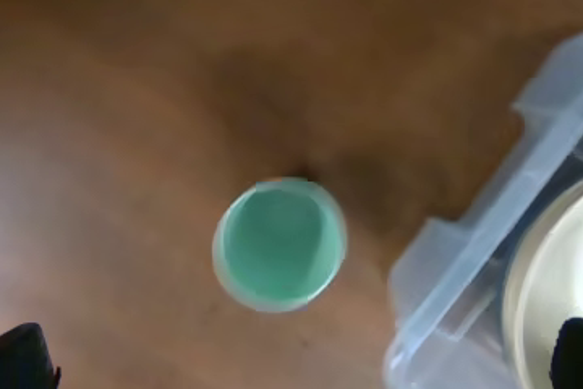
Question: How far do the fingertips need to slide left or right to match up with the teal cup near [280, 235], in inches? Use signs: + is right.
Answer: -0.8

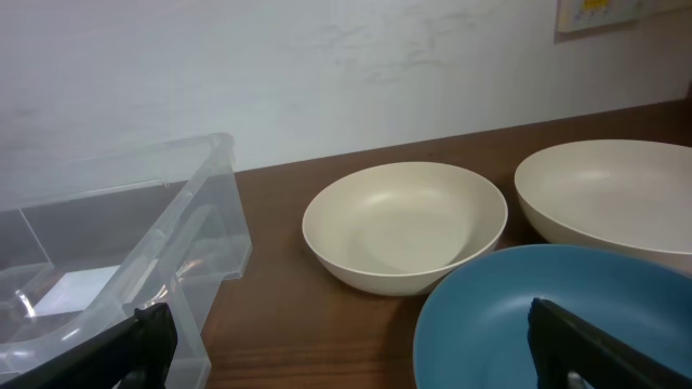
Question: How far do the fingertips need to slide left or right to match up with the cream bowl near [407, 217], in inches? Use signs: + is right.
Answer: 2.9

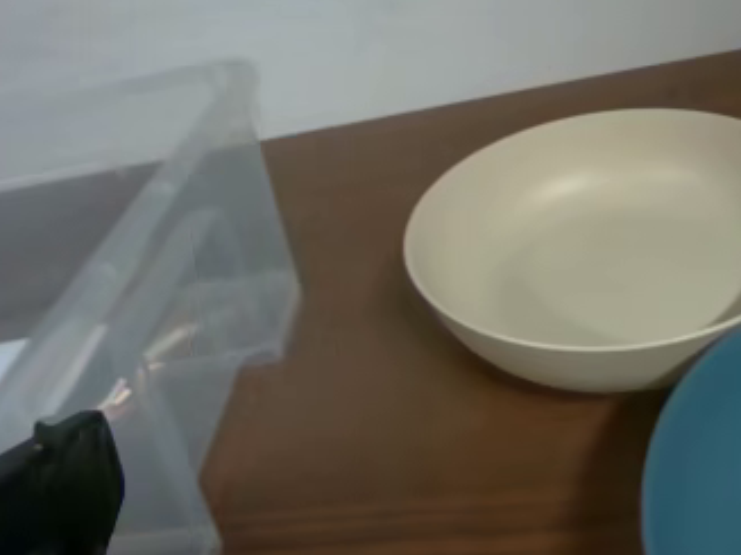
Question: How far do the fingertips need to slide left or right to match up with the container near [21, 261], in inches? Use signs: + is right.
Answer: -10.7

